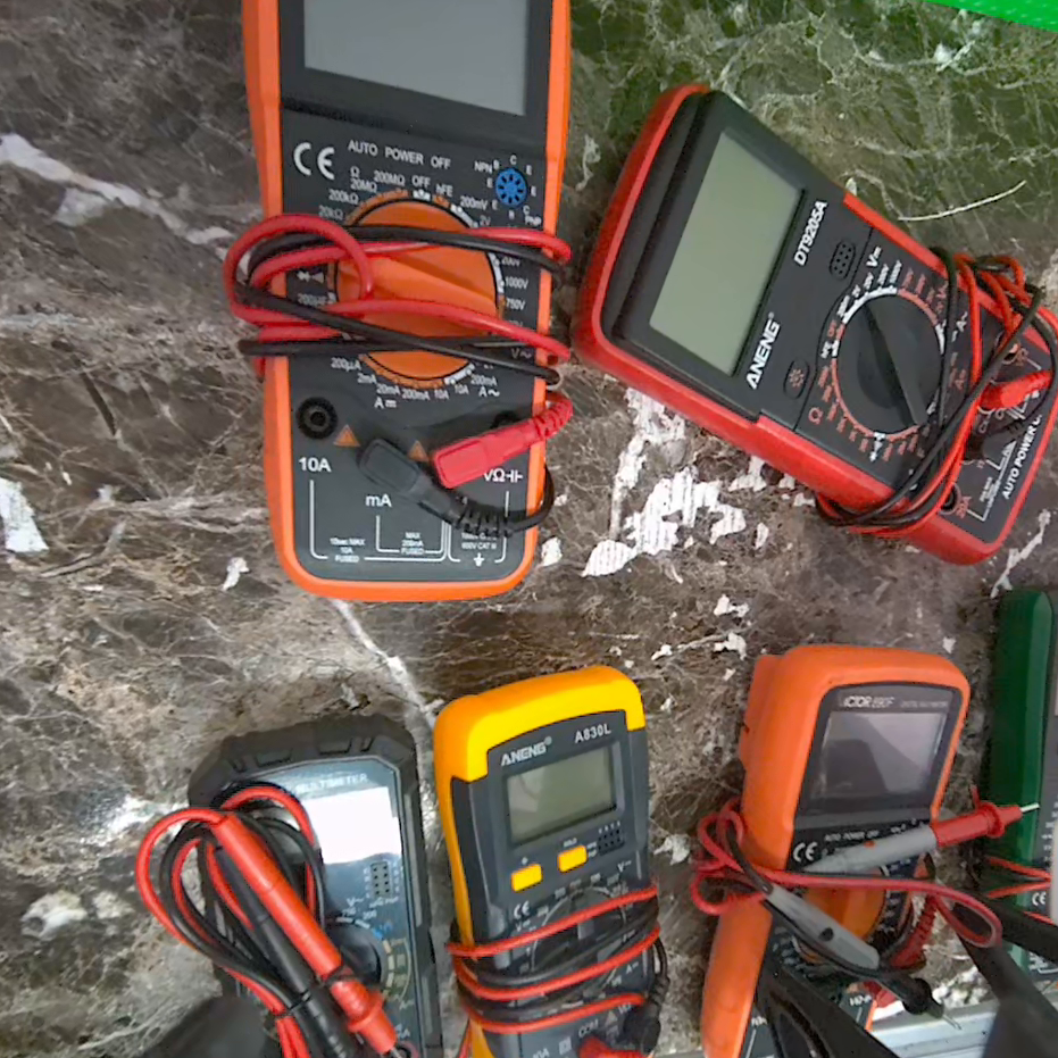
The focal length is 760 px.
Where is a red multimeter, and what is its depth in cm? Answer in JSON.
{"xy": [763, 306], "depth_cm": 24.8}
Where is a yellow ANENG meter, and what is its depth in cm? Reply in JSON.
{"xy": [558, 955], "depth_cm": 24.7}
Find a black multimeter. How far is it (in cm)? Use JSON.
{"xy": [346, 765], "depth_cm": 22.9}
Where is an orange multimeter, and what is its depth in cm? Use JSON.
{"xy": [407, 31], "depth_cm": 19.2}
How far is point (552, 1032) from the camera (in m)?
0.247
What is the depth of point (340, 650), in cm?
25.0
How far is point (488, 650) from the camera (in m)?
0.268
